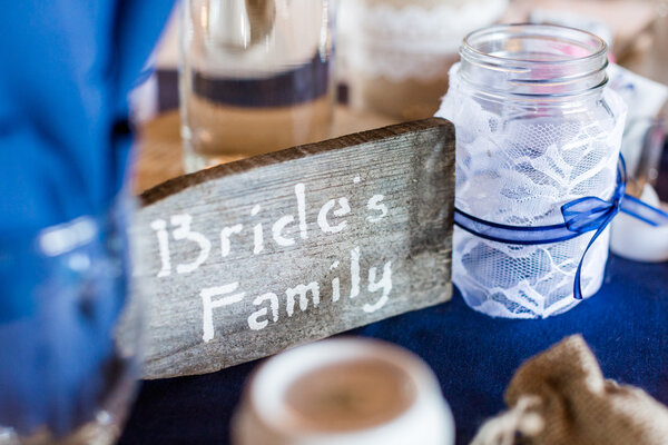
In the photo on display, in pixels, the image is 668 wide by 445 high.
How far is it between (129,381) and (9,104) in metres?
0.12

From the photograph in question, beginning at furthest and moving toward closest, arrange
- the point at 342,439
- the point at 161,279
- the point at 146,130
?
the point at 146,130 → the point at 161,279 → the point at 342,439

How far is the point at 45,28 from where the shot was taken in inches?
10.8

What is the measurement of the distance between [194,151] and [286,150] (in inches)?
6.6

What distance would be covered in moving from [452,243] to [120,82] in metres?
0.25

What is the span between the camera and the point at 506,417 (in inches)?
12.1

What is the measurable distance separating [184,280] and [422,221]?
0.15 meters

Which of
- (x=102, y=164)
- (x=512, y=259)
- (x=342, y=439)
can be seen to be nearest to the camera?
(x=342, y=439)

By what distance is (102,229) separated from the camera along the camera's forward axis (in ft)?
0.86

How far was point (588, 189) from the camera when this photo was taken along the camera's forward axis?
0.43 m

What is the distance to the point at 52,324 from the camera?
0.85 feet

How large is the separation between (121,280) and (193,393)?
0.44ft

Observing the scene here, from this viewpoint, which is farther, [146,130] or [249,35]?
[146,130]

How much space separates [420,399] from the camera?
26 cm

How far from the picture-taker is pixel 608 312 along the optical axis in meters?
0.47

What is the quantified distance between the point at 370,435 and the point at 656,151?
44 centimetres

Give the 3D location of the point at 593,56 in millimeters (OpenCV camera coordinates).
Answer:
(148, -95, 417)

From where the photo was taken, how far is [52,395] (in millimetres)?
276

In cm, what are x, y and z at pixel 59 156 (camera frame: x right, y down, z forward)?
(-11, -3, 28)

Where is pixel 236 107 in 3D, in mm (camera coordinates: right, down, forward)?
(-72, -85, 537)

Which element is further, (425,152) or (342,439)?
(425,152)

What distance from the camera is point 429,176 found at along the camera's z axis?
43 centimetres

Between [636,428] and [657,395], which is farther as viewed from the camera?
[657,395]
